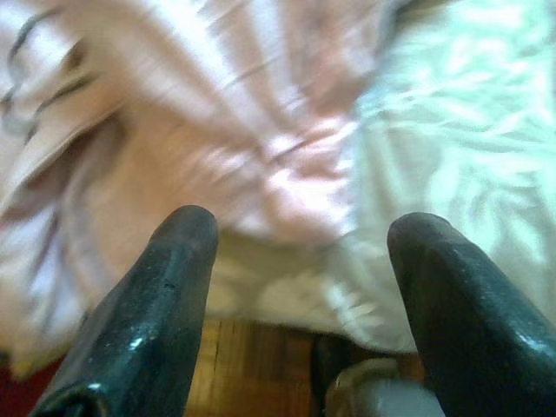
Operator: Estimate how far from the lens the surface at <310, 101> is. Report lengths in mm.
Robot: 200 millimetres.
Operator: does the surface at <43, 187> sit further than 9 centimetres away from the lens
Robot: yes
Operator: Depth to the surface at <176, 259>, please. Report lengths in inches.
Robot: The surface at <176, 259> sits about 2.8 inches away.
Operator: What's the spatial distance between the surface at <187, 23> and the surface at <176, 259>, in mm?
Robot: Close to 131 millimetres.
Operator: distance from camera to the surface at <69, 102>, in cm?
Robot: Around 21.3 centimetres.
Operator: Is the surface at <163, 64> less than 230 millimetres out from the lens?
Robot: yes
